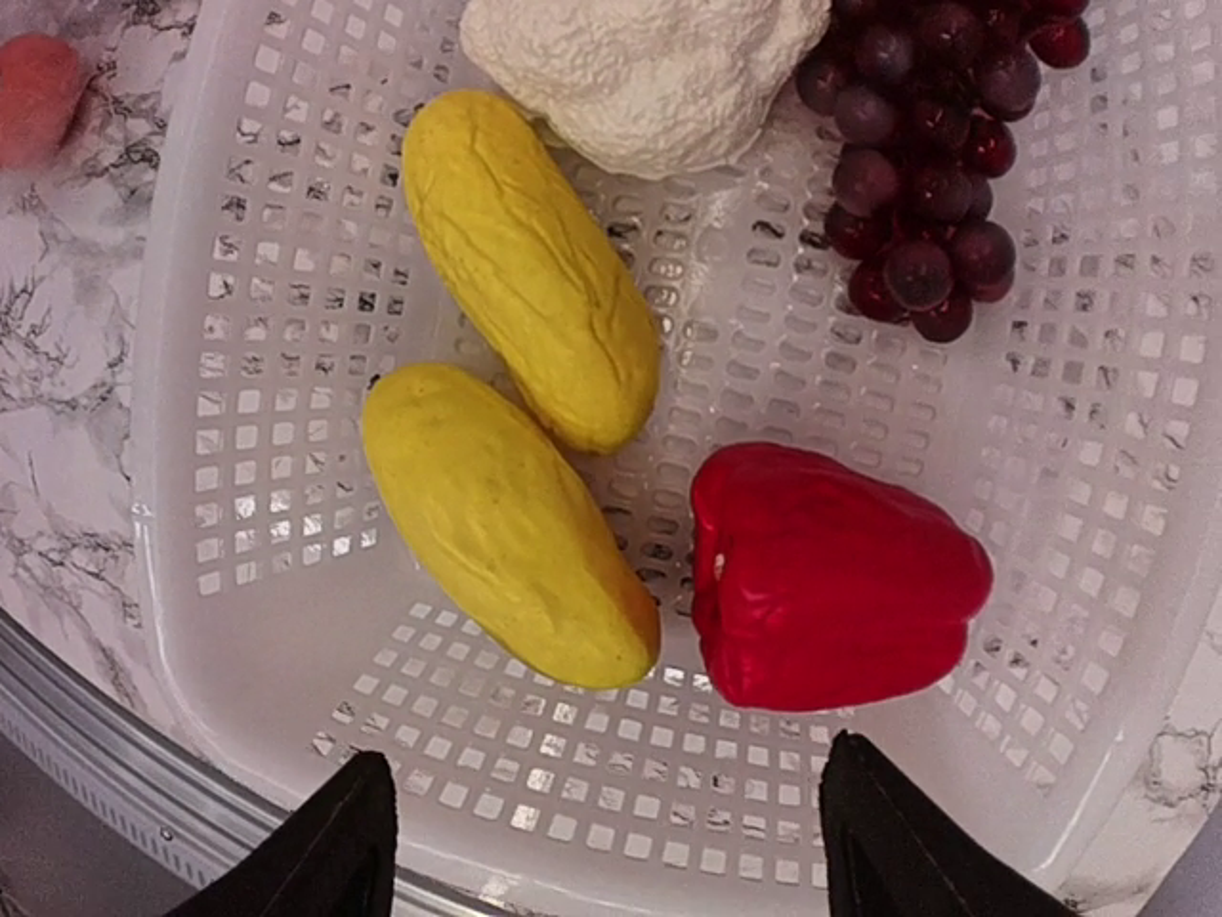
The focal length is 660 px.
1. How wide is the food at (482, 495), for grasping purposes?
~5.1 cm
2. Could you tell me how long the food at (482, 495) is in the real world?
~11.3 cm
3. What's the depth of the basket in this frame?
~15.4 cm
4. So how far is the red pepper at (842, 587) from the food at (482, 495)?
~9.6 cm
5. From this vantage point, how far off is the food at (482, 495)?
~17.3 cm
